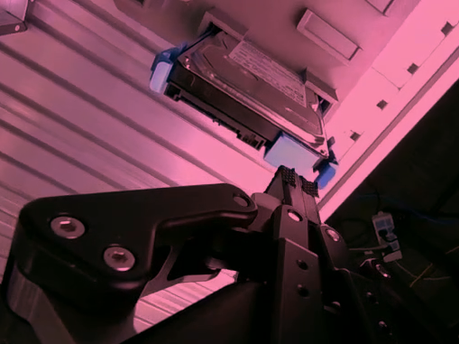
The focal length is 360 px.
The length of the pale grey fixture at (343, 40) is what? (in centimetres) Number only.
5.5

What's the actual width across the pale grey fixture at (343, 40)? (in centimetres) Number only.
1.8

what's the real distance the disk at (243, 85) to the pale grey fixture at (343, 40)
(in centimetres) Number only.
14.2

